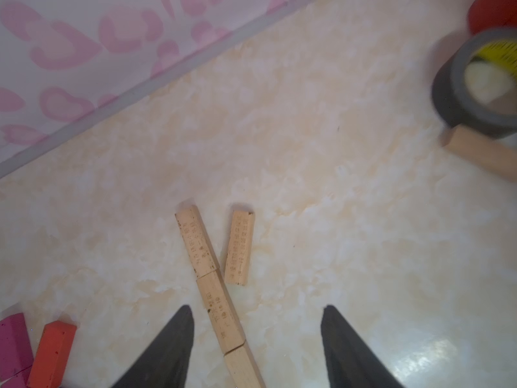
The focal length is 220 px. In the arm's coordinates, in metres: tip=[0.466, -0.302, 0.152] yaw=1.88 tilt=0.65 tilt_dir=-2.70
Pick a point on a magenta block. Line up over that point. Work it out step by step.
Magenta block: at (10, 346)
Spot straight below the gripper: (271, 265)
Gap right in the image ≈ -0.300 m
Gap up in the image ≈ -0.086 m
Image right, in the arm's axes = (cos(yaw), sin(yaw)) = (cos(1.88), sin(1.88)) = (-0.304, 0.953)
Image up, in the arm's axes = (-sin(yaw), cos(yaw)) = (-0.953, -0.304)
Move = gap right · image right + gap up · image up = -0.300 · (-0.304, 0.953) + (-0.086) · (-0.953, -0.304) = (0.173, -0.260) m
Goal = tip + move = (0.466, -0.302) + (0.173, -0.260) = (0.639, -0.562) m
Distance to move = √(0.173² + (-0.260)²) = 0.312 m
Lined up to begin with (within 0.02 m)? 0.312 ≥ 0.02, so no
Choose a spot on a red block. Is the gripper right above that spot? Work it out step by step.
Red block: at (53, 352)
Spot straight below the gripper: (271, 265)
Gap right in the image ≈ -0.244 m
Gap up in the image ≈ -0.089 m
Image right, in the arm's axes = (cos(yaw), sin(yaw)) = (cos(1.88), sin(1.88)) = (-0.304, 0.953)
Image up, in the arm's axes = (-sin(yaw), cos(yaw)) = (-0.953, -0.304)
Move = gap right · image right + gap up · image up = -0.244 · (-0.304, 0.953) + (-0.089) · (-0.953, -0.304) = (0.159, -0.205) m
Goal = tip + move = (0.466, -0.302) + (0.159, -0.205) = (0.625, -0.507) m
Distance to move = √(0.159² + (-0.205)²) = 0.259 m
Lined up (within 0.02 m)? 0.259 ≥ 0.02, so no
